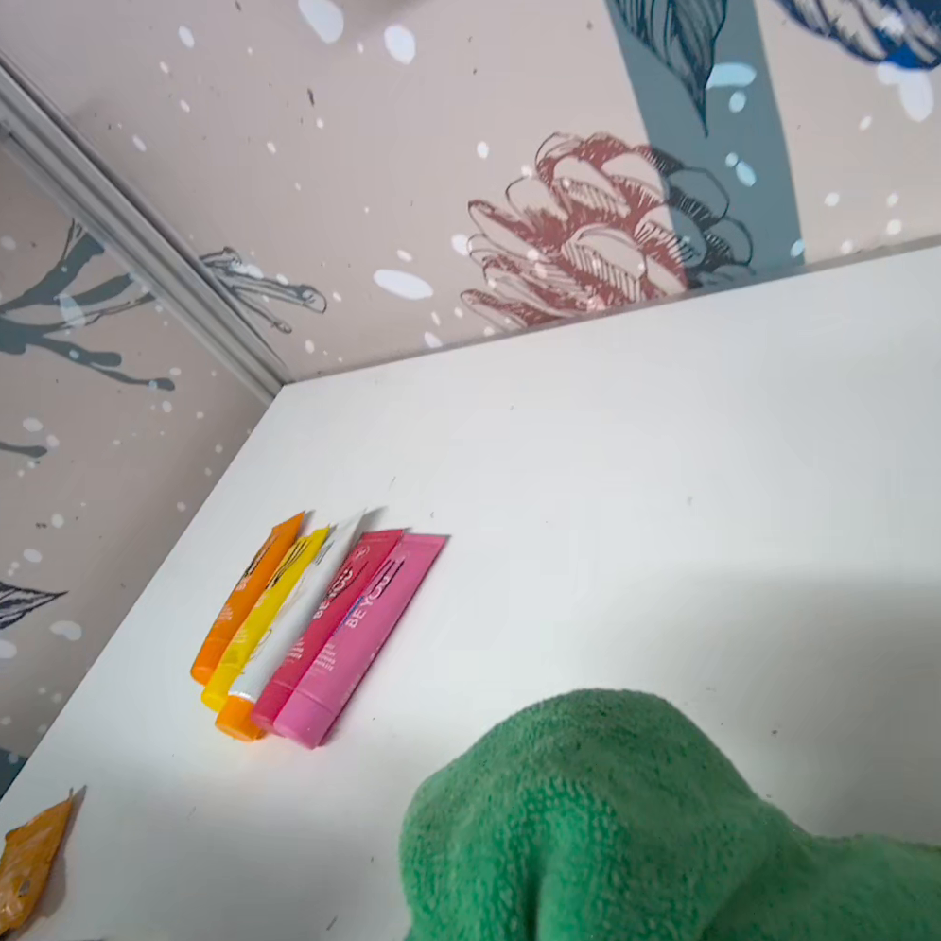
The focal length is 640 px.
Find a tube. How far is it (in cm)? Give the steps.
Position in the image: (304, 723)
Edges: (292, 739), (427, 535)
Span in the image = √((427 - 292)² + (739 - 535)²) = 245 px
Physical span ≈ 14.8 cm
Distance from the camera = focal length · physical span / span in the image = 640 · 14.8 / 245 = 38.7 cm
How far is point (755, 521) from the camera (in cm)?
32.1
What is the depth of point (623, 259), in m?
0.503
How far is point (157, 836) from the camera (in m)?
0.421
